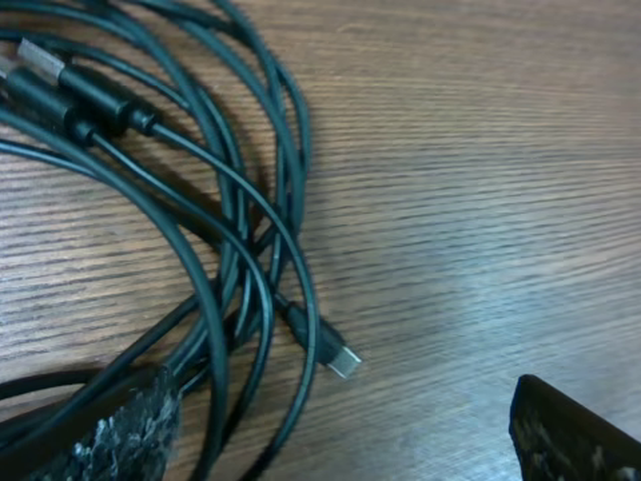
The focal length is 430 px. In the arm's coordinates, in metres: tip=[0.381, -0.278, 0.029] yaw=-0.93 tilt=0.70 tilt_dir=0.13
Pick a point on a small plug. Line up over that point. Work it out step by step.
Small plug: at (126, 111)
Spot straight below the gripper: (304, 372)
Offset right in the picture: about -0.050 m
Offset up in the picture: about 0.066 m
Picture right, in the arm's axes = (cos(yaw), sin(yaw)) = (cos(-0.93), sin(-0.93)) = (0.598, -0.802)
Picture up, in the arm's axes = (-sin(yaw), cos(yaw)) = (0.802, 0.598)
Move = offset right * picture right + offset up * picture up = -0.050 * (0.598, -0.802) + 0.066 * (0.802, 0.598) = (0.023, 0.080) m
Goal = tip + move = (0.381, -0.278) + (0.023, 0.080) = (0.404, -0.198) m
Distance to move = sqrt(0.023^2 + 0.080^2) = 0.083 m
Lined up already (within 0.02 m)? 0.083 >= 0.02, so no
